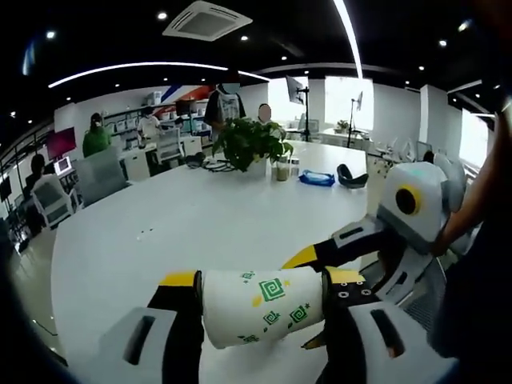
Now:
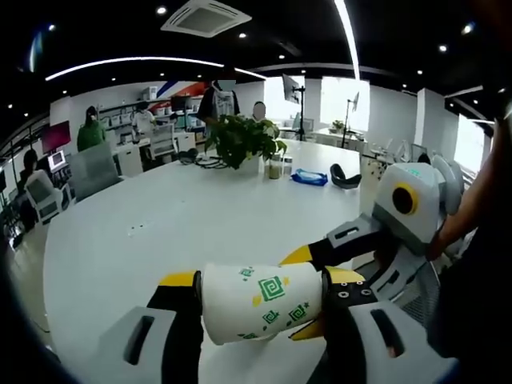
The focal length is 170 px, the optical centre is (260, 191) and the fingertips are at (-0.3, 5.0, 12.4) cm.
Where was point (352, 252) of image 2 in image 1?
[356, 252]
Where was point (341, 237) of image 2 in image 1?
[345, 237]
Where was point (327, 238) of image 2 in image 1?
[332, 238]
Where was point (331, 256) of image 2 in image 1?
[336, 256]
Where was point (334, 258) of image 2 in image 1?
[339, 258]
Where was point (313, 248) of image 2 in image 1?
[318, 248]
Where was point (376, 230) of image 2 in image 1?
[380, 230]
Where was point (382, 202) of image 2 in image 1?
[386, 204]
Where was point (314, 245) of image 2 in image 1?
[319, 245]
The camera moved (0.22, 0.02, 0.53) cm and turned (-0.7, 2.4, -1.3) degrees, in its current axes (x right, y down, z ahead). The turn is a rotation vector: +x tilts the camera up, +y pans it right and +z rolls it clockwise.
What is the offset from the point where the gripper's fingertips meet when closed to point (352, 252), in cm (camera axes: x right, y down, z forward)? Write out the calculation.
Same point in image 1: (356, 252)
Lens distortion: too large to triangulate
Depth by eye ≈ 14.6 cm
Right of the camera ≈ 9.4 cm
Down from the camera ≈ 6.2 cm
From the fingertips = (right, down, depth) - fingertips = (9.4, 6.2, 14.6) - (-0.3, 5.0, 12.4) = (9.7, 1.2, 2.2) cm
Is that point where the fingertips would close? no
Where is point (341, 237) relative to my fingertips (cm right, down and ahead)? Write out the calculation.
Same point in image 1: (345, 237)
Lens distortion: too large to triangulate
Depth by eye ≈ 15.3 cm
Right of the camera ≈ 8.2 cm
Down from the camera ≈ 4.6 cm
From the fingertips = (right, down, depth) - fingertips = (8.2, 4.6, 15.3) - (-0.3, 5.0, 12.4) = (8.5, -0.4, 2.9) cm
Is that point where the fingertips would close? no
